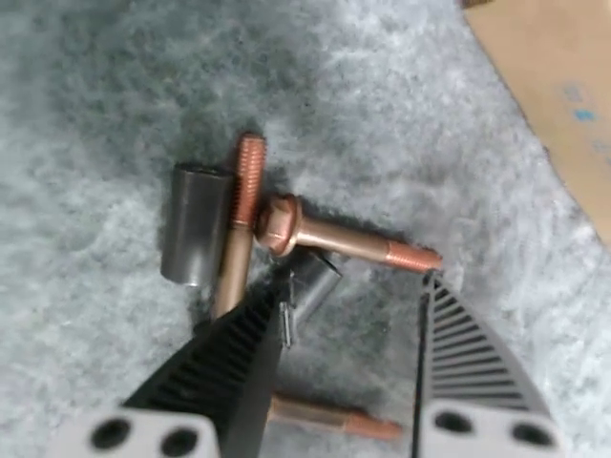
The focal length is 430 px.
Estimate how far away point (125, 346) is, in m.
0.140
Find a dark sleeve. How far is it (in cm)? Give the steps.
Pixel: (197, 223)
Edges: (184, 284), (206, 166)
Span in the image = sqrt((206 - 184)^2 + (284 - 166)^2) = 120 px
Real span ≈ 3.6 cm
Distance from the camera = focal length * real span / span in the image = 430 * 3.6 / 120 = 12.9 cm
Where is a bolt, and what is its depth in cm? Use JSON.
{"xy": [347, 244], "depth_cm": 14.8}
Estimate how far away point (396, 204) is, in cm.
15.7
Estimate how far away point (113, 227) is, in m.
0.130
